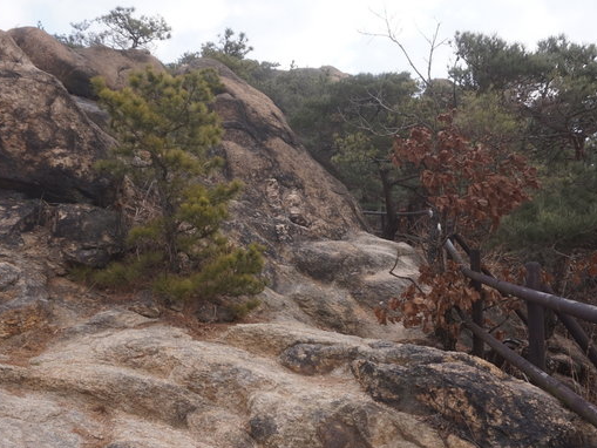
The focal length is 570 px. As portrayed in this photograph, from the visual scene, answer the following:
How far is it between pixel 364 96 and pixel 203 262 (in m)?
9.56

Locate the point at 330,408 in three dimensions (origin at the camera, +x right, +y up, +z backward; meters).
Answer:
(0.20, -1.15, -3.60)

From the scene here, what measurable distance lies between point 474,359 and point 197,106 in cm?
420

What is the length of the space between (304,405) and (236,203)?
5.92 meters

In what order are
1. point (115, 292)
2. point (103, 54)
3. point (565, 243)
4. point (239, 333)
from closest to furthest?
1. point (239, 333)
2. point (115, 292)
3. point (565, 243)
4. point (103, 54)

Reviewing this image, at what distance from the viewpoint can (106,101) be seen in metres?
6.17

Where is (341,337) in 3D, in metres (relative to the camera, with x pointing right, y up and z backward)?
(0.38, -0.99, -5.01)

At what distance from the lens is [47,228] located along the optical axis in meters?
6.47

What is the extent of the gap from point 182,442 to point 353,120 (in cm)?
1180

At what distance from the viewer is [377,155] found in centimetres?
1293

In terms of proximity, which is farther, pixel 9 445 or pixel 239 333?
pixel 239 333

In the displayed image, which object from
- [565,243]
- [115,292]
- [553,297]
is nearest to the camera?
[553,297]

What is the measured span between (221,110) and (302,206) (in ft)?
10.4

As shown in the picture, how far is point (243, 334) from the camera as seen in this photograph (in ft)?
16.9

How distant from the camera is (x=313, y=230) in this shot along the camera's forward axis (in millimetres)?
9638

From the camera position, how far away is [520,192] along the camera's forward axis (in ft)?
16.1

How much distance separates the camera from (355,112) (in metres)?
14.7

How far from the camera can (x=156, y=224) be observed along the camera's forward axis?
6.06 meters

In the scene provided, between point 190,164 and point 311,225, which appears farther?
point 311,225

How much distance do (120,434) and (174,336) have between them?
5.60 feet

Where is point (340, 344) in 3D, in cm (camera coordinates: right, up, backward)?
(34, -96, -460)

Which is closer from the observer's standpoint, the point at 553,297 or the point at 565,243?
the point at 553,297

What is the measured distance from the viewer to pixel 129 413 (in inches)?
147
